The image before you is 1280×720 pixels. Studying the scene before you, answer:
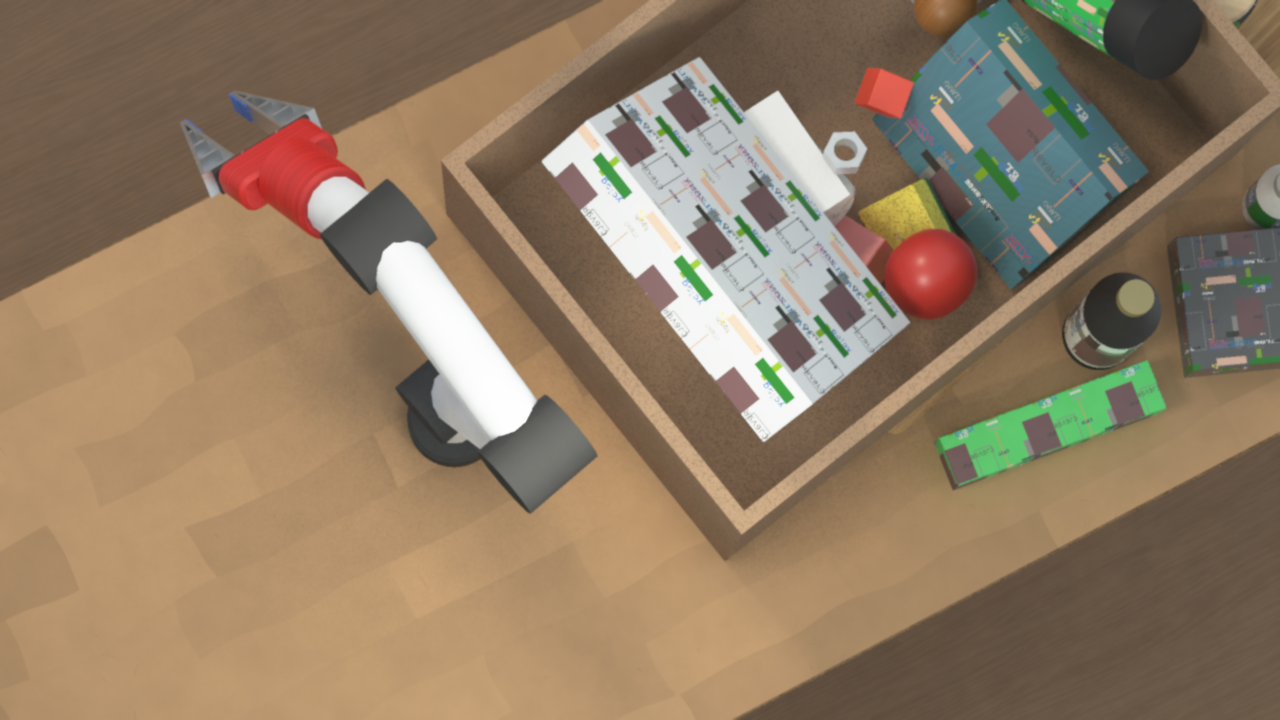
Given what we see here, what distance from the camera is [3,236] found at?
357.5 cm

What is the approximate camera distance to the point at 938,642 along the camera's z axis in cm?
354.2

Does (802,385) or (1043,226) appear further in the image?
(1043,226)

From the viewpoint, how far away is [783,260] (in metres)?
2.736

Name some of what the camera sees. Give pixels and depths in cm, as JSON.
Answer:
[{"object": "box", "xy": [726, 244], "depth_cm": 268.9}, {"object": "block", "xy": [884, 92], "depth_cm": 290.7}]

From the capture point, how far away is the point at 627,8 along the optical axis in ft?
9.889

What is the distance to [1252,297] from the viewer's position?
9.682 ft

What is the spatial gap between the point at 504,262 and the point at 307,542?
31.2 centimetres

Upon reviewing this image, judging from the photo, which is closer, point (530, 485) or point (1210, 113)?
point (530, 485)

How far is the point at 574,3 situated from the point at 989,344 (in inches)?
37.08

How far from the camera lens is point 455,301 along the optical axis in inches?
100.94

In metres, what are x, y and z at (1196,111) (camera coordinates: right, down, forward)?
(0.502, -0.224, 2.984)

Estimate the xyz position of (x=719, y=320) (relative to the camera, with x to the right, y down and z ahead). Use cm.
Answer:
(6.4, -3.2, 265.7)

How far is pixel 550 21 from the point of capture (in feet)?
11.930

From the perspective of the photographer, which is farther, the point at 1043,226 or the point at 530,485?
the point at 1043,226

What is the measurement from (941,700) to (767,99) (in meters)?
0.928

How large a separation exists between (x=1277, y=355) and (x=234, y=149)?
1.225 metres

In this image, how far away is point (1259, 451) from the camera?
358.8 cm
